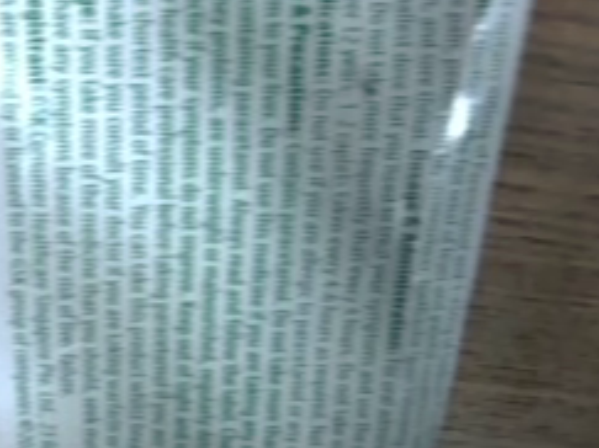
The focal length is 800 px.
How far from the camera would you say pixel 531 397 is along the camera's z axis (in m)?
0.120

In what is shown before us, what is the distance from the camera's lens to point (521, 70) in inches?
4.04

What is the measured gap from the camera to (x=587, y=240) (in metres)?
0.113

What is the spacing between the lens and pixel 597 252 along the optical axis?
0.114 metres

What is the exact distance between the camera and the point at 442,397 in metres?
0.114

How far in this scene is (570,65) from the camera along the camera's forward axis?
0.342ft

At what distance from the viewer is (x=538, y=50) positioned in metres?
0.102

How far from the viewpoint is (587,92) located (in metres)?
0.106
